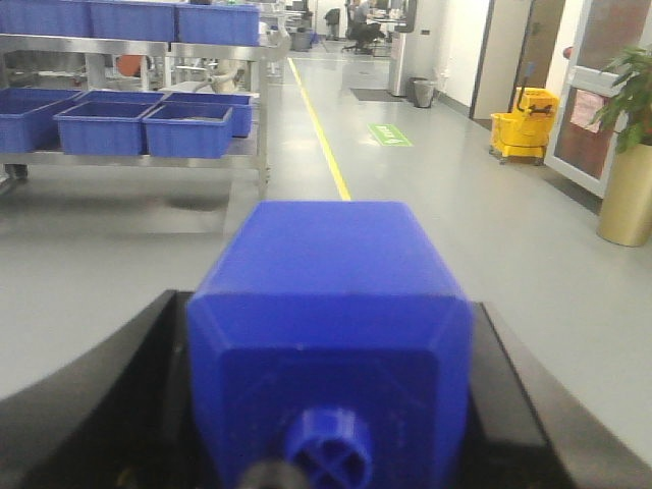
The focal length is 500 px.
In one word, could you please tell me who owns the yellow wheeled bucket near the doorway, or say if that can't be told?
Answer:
Unknown
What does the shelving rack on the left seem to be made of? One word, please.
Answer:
Metal
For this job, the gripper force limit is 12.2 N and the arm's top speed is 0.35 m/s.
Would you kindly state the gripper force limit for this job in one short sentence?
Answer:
The gripper force limit is 12.2 N.
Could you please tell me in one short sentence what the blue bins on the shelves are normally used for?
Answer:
They are normally used for storing and carrying items.
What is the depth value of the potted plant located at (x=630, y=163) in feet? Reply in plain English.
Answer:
7.8ft.
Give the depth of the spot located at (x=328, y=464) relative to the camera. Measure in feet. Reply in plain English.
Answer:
Maybe 0.2ft.
